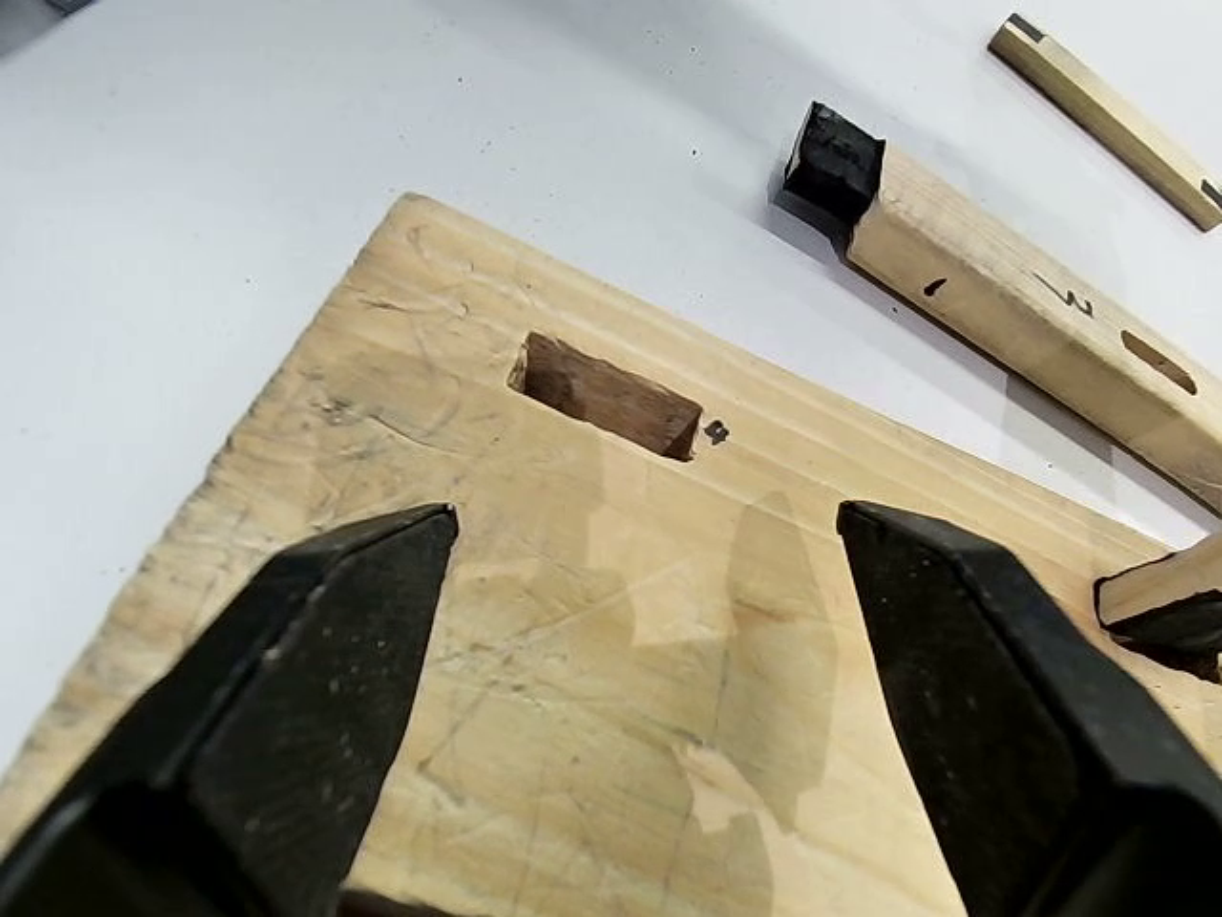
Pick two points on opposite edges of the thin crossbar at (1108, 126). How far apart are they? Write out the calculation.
Actual span: about 2.5 cm
Opposite edges: (1097, 140), (1128, 104)
Span in the image = sqrt((1128 - 1097)^2 + (140 - 104)^2) = 48 px
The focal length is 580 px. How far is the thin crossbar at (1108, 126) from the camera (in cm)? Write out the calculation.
Depth = focal length * actual span / span in the image = 580 * 2.5 / 48 = 30.2 cm
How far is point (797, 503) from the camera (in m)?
0.125
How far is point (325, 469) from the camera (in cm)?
10.1
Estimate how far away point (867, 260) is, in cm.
19.7
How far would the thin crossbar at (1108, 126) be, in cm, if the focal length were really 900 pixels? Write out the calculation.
Depth = focal length * actual span / span in the image = 900 * 2.5 / 48 = 46.9 cm
